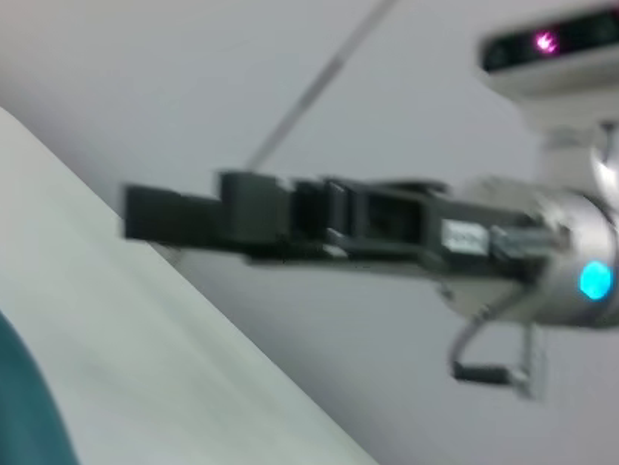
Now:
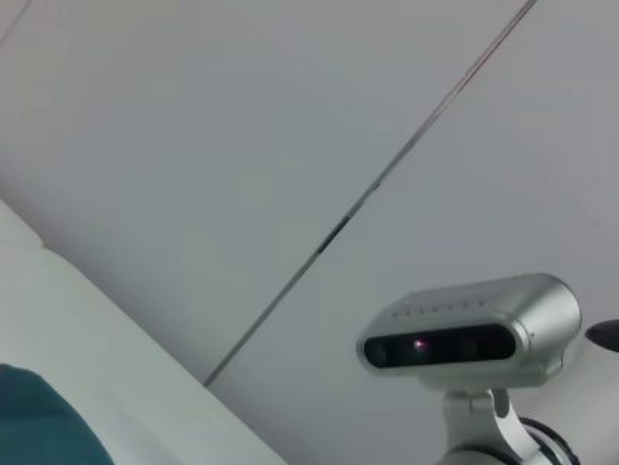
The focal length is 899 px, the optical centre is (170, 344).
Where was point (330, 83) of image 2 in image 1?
out of view
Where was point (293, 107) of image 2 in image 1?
out of view
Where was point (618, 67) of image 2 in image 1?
out of view
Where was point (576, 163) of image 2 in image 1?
hidden
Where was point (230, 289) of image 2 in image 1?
[203, 152]
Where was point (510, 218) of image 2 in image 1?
hidden
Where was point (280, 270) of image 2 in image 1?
[261, 129]
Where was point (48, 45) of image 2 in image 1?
out of view
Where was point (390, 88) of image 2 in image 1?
out of view
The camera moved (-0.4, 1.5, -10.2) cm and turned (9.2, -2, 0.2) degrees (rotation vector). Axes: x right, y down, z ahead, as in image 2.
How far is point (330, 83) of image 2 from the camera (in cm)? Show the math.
Same point in image 1: out of view, so can't triangulate
Estimated depth ~ 82.2 cm
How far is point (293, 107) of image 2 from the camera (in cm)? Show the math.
Same point in image 1: out of view, so can't triangulate
Estimated depth ~ 83.4 cm
